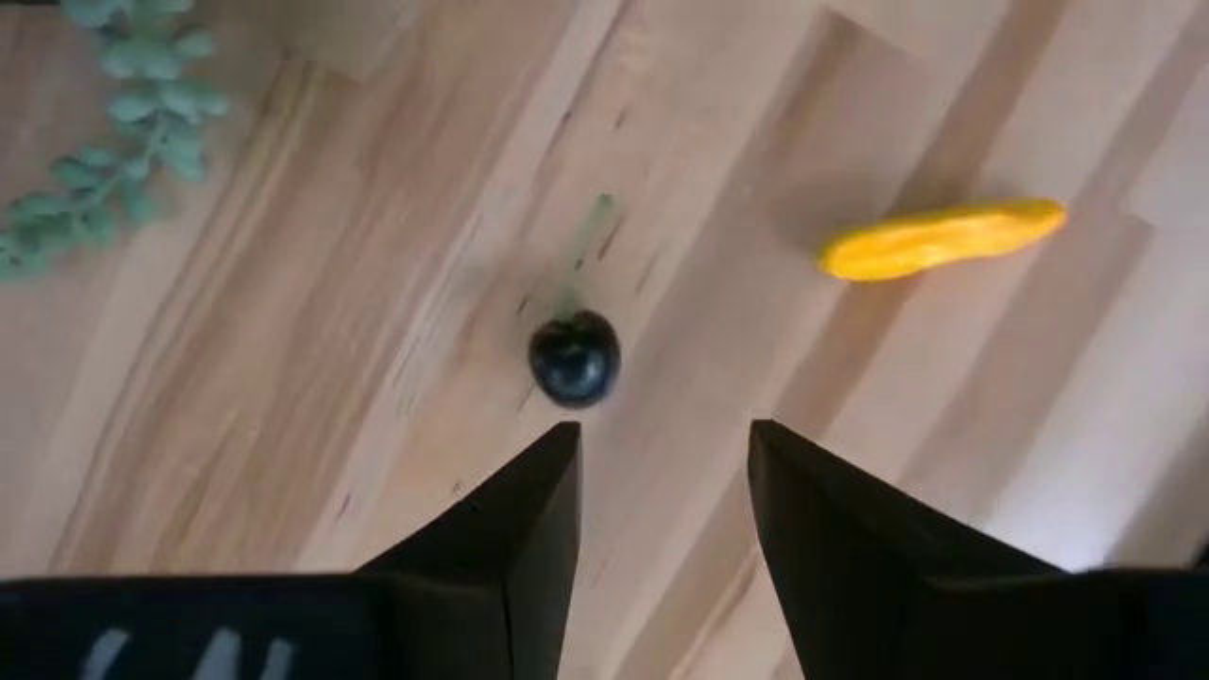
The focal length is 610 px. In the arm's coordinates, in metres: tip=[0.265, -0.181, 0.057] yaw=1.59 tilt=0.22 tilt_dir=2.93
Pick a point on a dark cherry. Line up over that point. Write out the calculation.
Dark cherry: pixel (573, 342)
Spot straight below the gripper: (641, 373)
Error right in the picture ~ -0.019 m
Error up in the picture ~ 0.011 m
Picture right, in the arm's axes = (cos(yaw), sin(yaw)) = (cos(1.59), sin(1.59)) = (-0.019, 1.000)
Picture up, in the arm's axes = (-sin(yaw), cos(yaw)) = (-1.000, -0.019)
Move = error right * picture right + error up * picture up = -0.019 * (-0.019, 1.000) + 0.011 * (-1.000, -0.019) = (-0.011, -0.019) m
New position = tip + move = (0.265, -0.181) + (-0.011, -0.019) = (0.254, -0.200) m
Length of the move = sqrt((-0.011)**2 + (-0.019)**2) = 0.022 m
Lined up before the move (within 0.02 m)? 0.022 >= 0.02, so no
